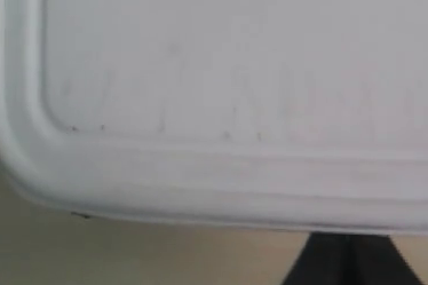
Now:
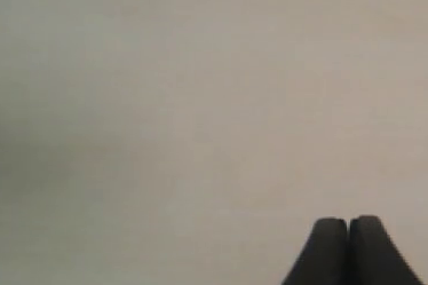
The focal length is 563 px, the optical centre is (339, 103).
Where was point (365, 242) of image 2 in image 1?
on the gripper
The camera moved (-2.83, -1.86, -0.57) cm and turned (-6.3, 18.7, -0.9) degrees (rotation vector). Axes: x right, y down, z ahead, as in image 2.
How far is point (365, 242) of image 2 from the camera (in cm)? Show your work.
In image 1: it moves with the camera, so can't triangulate
Depth by eye ~ 10.2 cm
